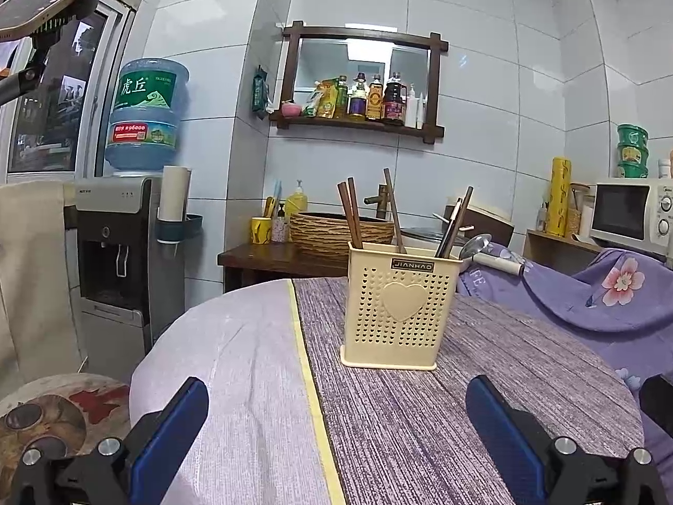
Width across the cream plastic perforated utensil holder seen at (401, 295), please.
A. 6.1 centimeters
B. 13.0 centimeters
B
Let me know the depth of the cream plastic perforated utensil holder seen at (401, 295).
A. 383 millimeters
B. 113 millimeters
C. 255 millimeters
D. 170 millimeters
A
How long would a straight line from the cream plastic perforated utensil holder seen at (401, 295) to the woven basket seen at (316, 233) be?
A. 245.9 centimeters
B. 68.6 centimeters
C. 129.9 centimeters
B
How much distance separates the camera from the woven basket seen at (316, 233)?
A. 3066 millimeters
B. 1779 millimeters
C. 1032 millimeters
C
